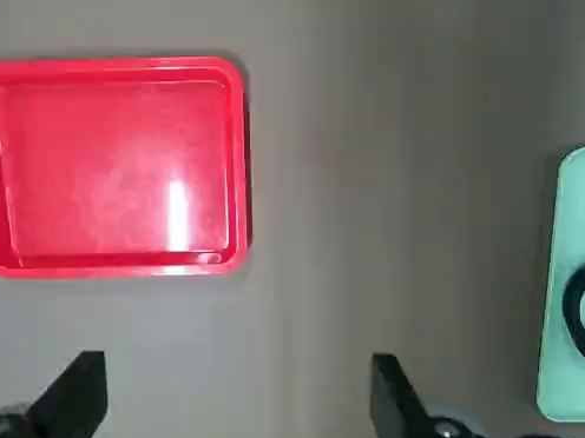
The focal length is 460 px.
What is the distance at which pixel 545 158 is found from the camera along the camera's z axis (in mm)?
610

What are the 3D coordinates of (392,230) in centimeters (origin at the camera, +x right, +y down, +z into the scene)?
(13.0, 1.5, 61.3)

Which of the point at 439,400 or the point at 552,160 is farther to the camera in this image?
the point at 439,400

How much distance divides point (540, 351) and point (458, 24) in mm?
454

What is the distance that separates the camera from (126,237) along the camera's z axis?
1.944 feet

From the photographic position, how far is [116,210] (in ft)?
1.923

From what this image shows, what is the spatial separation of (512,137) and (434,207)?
0.439 feet

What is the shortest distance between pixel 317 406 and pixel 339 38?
49.6cm

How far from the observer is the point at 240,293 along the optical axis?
61.4 centimetres

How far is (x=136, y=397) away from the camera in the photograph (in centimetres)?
62.8

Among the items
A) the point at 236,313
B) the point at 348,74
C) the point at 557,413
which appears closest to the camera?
the point at 348,74

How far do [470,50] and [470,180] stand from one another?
0.165 meters

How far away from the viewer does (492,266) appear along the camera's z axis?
2.063 ft

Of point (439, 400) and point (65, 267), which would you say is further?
point (439, 400)

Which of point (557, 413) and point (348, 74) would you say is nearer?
point (348, 74)

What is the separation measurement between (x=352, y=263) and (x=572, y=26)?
0.407 m

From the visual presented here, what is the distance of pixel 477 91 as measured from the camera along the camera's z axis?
592 millimetres

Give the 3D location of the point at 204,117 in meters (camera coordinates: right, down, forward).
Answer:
(-0.112, -0.130, 0.575)

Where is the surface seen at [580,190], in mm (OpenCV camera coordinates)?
(377, -38, 618)

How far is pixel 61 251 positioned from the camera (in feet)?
1.937

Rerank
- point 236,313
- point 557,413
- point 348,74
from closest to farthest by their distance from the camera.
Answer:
1. point 348,74
2. point 236,313
3. point 557,413

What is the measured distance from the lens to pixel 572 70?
595 millimetres

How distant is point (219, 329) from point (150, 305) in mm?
99
